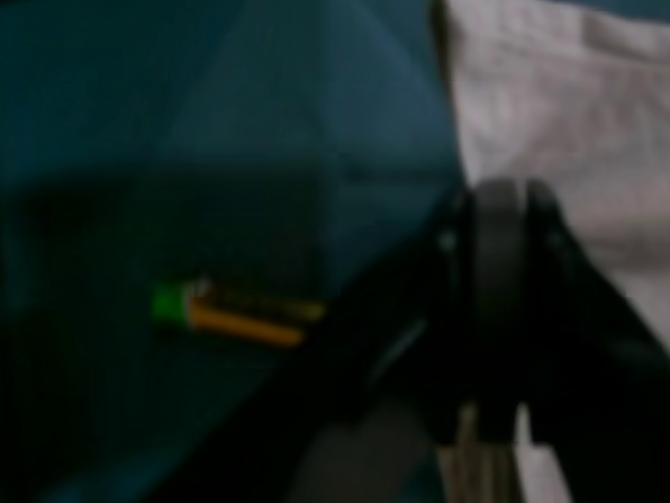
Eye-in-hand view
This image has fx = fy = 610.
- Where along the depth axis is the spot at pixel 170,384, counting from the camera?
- Depth: 19.1 centimetres.
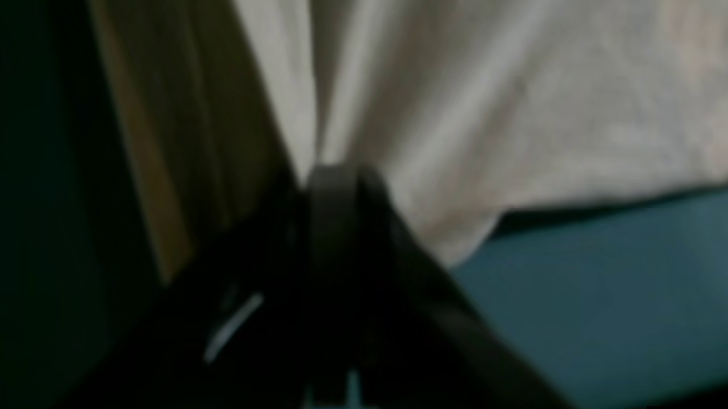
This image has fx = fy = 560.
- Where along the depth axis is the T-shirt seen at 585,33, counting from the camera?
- Depth: 17.2 centimetres.
